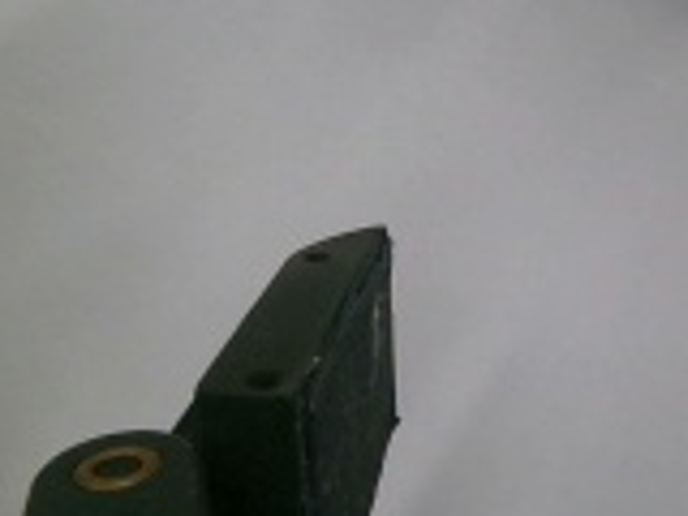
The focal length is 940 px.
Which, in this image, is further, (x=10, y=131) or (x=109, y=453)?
(x=10, y=131)

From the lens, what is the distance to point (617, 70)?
0.223m

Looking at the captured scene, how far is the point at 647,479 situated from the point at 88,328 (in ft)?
0.355

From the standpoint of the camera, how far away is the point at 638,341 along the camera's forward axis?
18.9cm

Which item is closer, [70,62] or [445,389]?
[445,389]

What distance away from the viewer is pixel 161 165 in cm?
19.6

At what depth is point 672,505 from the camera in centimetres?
17.3

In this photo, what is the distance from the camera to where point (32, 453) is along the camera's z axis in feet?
0.546

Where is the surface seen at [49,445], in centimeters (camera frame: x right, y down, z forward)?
(-4.8, 3.1, 16.8)

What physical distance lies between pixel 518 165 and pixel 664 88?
48 millimetres

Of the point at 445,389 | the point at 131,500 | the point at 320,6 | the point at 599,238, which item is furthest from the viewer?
the point at 320,6

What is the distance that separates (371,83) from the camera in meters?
0.212

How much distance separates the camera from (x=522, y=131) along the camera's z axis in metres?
0.211

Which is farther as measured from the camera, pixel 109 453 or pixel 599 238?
pixel 599 238

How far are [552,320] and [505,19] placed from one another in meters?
0.080

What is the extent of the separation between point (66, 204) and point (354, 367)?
0.373 ft

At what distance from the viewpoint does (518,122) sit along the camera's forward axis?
21.2 cm

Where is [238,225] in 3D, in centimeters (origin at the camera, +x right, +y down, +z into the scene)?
(-1.9, -0.6, 19.2)

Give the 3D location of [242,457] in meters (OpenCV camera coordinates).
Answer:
(-0.007, 0.015, 0.075)

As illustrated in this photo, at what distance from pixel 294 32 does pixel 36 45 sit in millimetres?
52

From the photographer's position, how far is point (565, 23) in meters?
0.228

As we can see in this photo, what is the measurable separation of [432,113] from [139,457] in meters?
0.148

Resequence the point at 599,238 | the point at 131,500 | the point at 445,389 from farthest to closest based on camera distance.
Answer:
the point at 599,238
the point at 445,389
the point at 131,500
